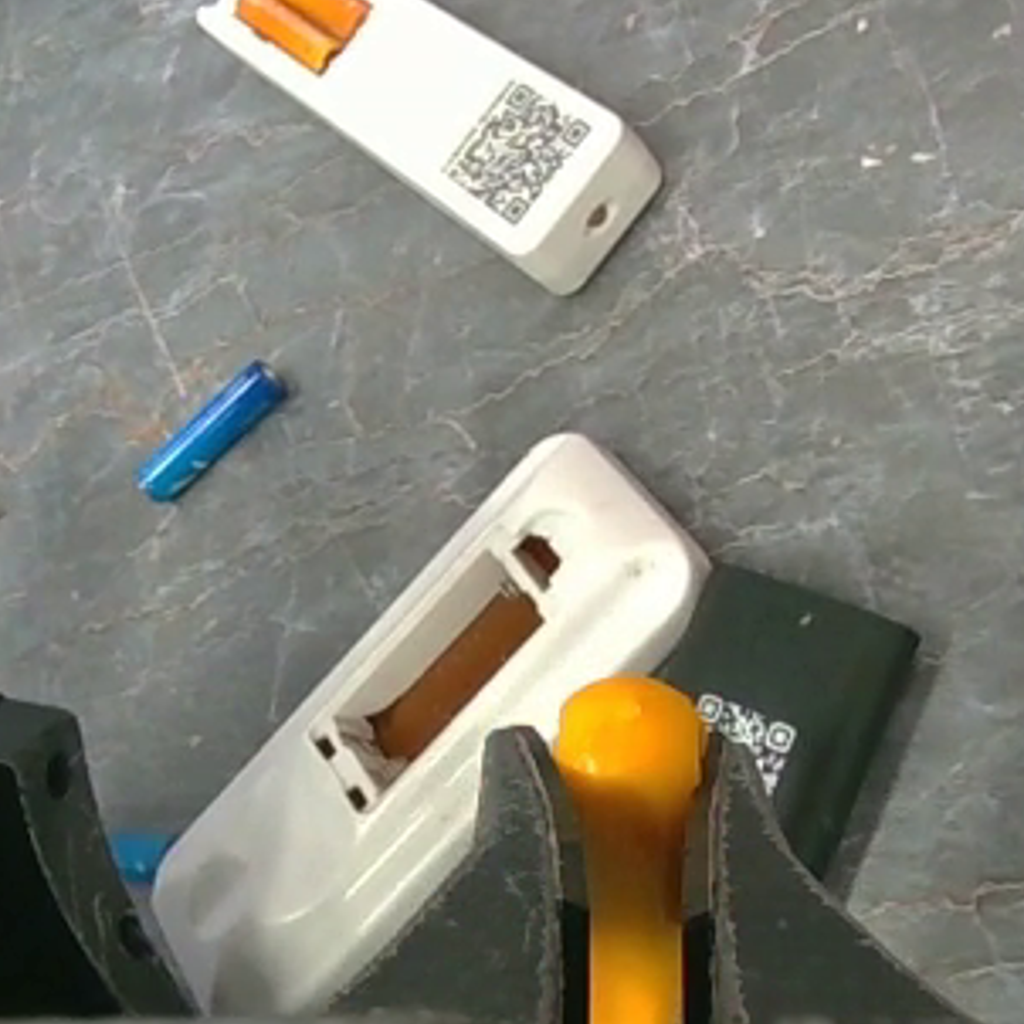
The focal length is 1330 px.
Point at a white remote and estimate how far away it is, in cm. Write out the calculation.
Pixel: (476, 127)
Opposite edges: (382, 161), (476, 36)
Size in pixels = √((476 − 382)² + (161 − 36)²) = 156 px
Physical size ≈ 3.4 cm
Depth = focal length × physical size / size in pixels = 1330 × 3.4 / 156 = 29.0 cm
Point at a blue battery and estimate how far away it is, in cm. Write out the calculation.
Pixel: (256, 391)
Opposite edges: (149, 493), (274, 374)
Size in pixels = √((274 − 149)² + (493 − 374)²) = 173 px
Physical size ≈ 4.3 cm
Depth = focal length × physical size / size in pixels = 1330 × 4.3 / 173 = 33.1 cm
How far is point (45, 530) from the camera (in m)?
0.343
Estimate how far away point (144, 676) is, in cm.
31.1
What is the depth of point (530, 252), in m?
0.265
